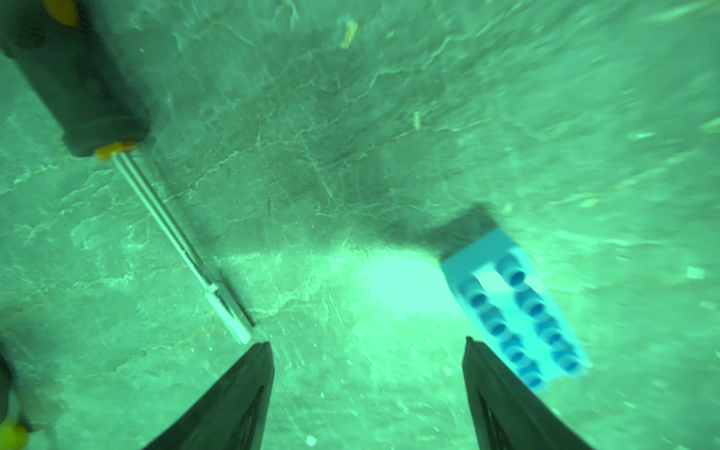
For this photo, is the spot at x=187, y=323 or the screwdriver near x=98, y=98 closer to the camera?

The screwdriver near x=98, y=98.

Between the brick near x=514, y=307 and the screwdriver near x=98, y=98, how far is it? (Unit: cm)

Approx. 17.6 centimeters.

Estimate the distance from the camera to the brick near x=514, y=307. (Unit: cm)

Approx. 10.1 centimeters.

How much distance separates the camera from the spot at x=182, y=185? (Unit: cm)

Approx. 12.0 centimeters.

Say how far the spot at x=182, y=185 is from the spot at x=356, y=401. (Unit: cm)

Approx. 15.0 centimeters.

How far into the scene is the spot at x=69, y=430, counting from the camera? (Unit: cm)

Approx. 19.1 centimeters.

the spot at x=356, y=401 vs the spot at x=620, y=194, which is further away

The spot at x=356, y=401.

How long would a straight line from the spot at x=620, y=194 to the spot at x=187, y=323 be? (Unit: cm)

Approx. 22.5 centimeters.

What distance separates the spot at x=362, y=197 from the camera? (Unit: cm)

Approx. 11.4 centimeters.

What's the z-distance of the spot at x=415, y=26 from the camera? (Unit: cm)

Approx. 9.2 centimeters.

